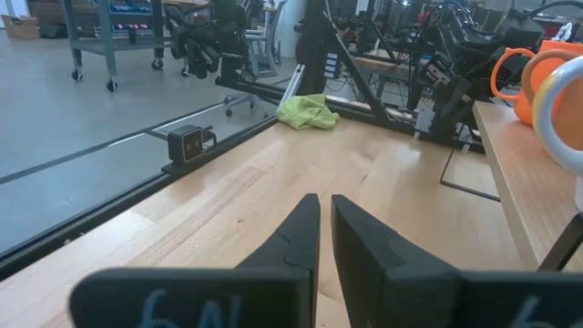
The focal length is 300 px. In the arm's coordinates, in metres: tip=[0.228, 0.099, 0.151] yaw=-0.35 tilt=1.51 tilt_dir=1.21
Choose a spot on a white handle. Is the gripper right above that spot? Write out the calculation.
White handle: at (567, 72)
Spot straight below the gripper: below the image
Gap right in the image ≈ 0.129 m
Gap up in the image ≈ 0.070 m
Image right, in the arm's axes = (cos(yaw), sin(yaw)) = (cos(-0.35), sin(-0.35)) = (0.939, -0.343)
Image up, in the arm's axes = (-sin(yaw), cos(yaw)) = (0.343, 0.939)
Move = gap right · image right + gap up · image up = 0.129 · (0.939, -0.343) + 0.070 · (0.343, 0.939) = (0.145, 0.021) m
New position = tip + move = (0.228, 0.099) + (0.145, 0.021) = (0.373, 0.120) m
Distance to move = √(0.145² + 0.021²) = 0.147 m
Lined up (within 0.02 m)? 0.147 ≥ 0.02, so no
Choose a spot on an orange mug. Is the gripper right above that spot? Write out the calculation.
Orange mug: at (539, 71)
Spot straight below the gripper: below the image
Gap right in the image ≈ 0.207 m
Gap up in the image ≈ 0.184 m
Image right, in the arm's axes = (cos(yaw), sin(yaw)) = (cos(-0.35), sin(-0.35)) = (0.939, -0.343)
Image up, in the arm's axes = (-sin(yaw), cos(yaw)) = (0.343, 0.939)
Move = gap right · image right + gap up · image up = 0.207 · (0.939, -0.343) + 0.184 · (0.343, 0.939) = (0.257, 0.102) m
New position = tip + move = (0.228, 0.099) + (0.257, 0.102) = (0.485, 0.201) m
Distance to move = √(0.257² + 0.102²) = 0.277 m
Lined up (within 0.02 m)? 0.277 ≥ 0.02, so no
